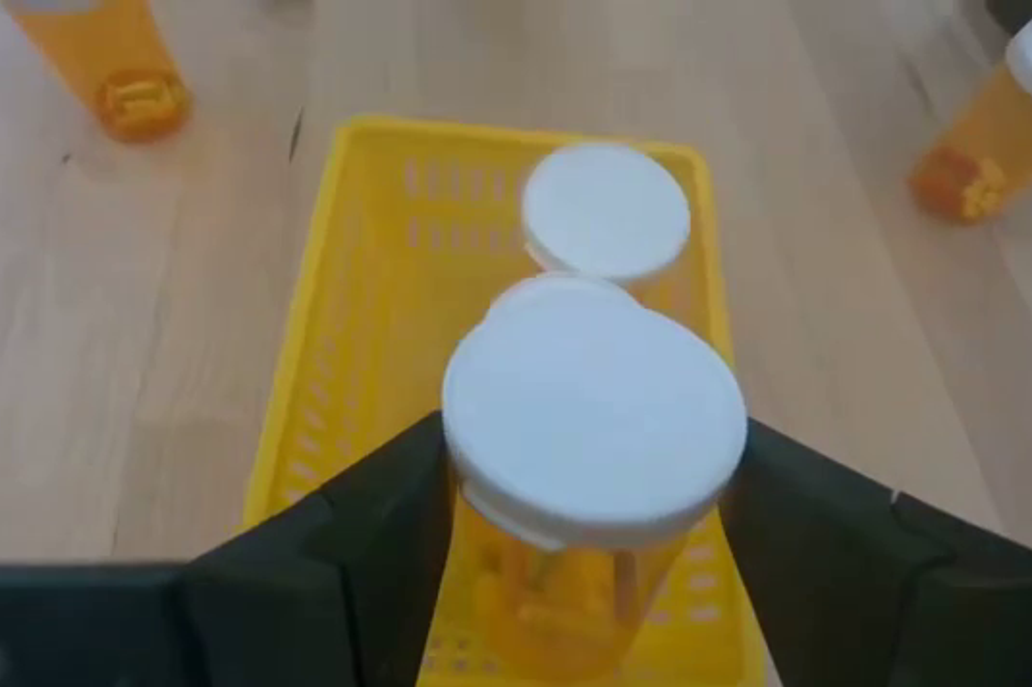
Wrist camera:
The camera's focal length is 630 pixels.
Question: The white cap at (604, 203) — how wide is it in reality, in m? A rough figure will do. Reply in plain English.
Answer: The white cap at (604, 203) has a width of 0.04m.

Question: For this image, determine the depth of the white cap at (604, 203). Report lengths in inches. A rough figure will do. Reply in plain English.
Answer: The distance from the camera to the white cap at (604, 203) is 6in.

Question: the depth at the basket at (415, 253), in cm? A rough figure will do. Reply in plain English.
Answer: Relative to the camera, the basket at (415, 253) sits at a depth of 21cm.

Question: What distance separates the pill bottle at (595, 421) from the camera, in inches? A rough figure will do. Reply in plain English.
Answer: From where the picture was taken, the pill bottle at (595, 421) is about 4in away.

